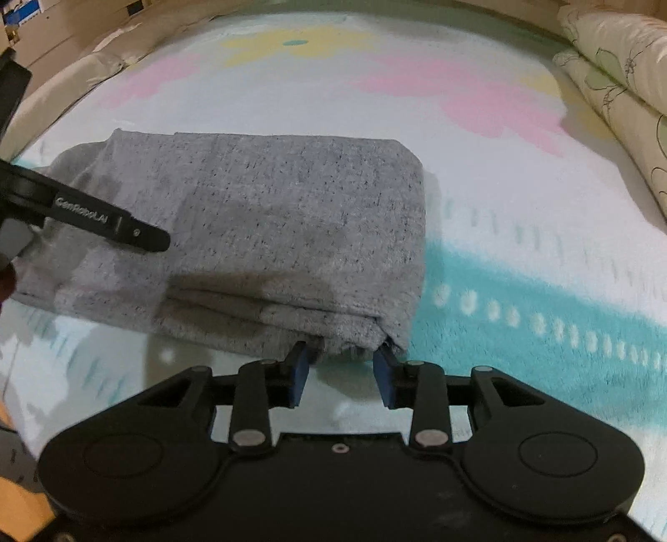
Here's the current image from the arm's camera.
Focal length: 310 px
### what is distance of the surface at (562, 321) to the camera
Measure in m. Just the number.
0.184

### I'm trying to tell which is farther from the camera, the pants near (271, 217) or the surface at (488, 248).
surface at (488, 248)

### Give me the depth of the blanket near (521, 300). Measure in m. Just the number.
0.194

